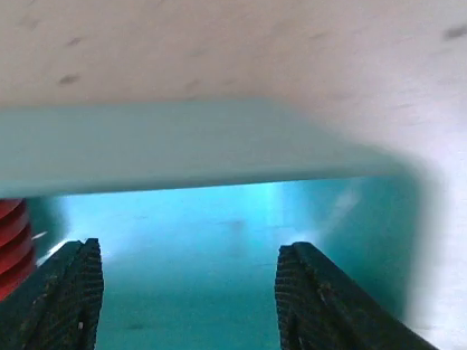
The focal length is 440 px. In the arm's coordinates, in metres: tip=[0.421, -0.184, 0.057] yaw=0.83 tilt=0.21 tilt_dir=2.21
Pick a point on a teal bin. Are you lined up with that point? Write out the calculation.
Teal bin: pixel (194, 204)
Spot straight below the gripper: (189, 185)
Error right in the image ≈ 0.002 m
Error up in the image ≈ -0.008 m
Image right, in the arm's axes = (cos(yaw), sin(yaw)) = (cos(0.83), sin(0.83)) = (0.675, 0.738)
Image up, in the arm's axes = (-sin(yaw), cos(yaw)) = (-0.738, 0.675)
Move = error right * image right + error up * image up = 0.002 * (0.675, 0.738) + (-0.008) * (-0.738, 0.675) = (0.007, -0.004) m
New position = tip + move = (0.421, -0.184) + (0.007, -0.004) = (0.428, -0.188) m
Length of the move = sqrt(0.007^2 + (-0.004)^2) = 0.008 m
Lined up (within 0.02 m)? 0.008 < 0.02, so yes
